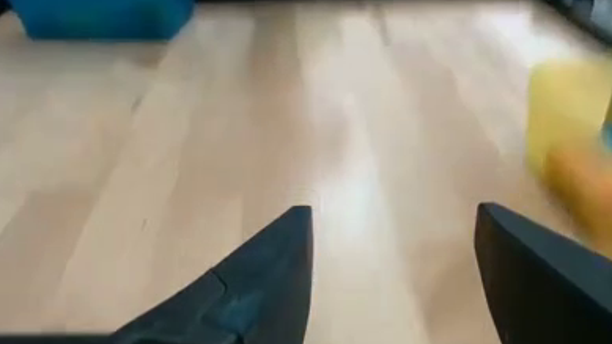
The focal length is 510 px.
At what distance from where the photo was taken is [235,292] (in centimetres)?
6.9

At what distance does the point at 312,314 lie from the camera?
0.841ft

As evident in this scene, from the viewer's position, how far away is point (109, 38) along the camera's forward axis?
0.59 meters

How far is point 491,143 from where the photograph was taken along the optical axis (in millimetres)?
378

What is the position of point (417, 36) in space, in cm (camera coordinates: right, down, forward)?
(12.6, -15.2, 56.4)

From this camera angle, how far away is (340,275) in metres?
0.28

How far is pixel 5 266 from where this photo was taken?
0.29m

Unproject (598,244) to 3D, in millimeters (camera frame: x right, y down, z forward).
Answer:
(171, 42, 289)

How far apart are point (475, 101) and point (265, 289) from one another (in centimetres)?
40.2

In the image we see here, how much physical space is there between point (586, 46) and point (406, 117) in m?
0.27

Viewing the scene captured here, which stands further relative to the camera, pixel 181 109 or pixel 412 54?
pixel 412 54

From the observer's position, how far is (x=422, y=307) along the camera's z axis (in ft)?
0.84

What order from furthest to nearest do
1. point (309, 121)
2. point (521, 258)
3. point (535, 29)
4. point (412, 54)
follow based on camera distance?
point (535, 29) → point (412, 54) → point (309, 121) → point (521, 258)

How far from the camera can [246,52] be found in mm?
534

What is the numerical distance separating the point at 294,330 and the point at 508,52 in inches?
19.99

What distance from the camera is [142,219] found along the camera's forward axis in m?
0.32

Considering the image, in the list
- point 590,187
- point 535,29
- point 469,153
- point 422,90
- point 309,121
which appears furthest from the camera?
point 535,29

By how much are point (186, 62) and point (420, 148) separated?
26.4 centimetres

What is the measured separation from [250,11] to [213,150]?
1.033 feet

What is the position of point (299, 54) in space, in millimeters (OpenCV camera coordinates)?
(-6, -121, 527)

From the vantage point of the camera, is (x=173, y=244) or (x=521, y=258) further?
(x=173, y=244)

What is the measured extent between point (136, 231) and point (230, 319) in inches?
10.48

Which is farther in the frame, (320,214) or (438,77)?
(438,77)
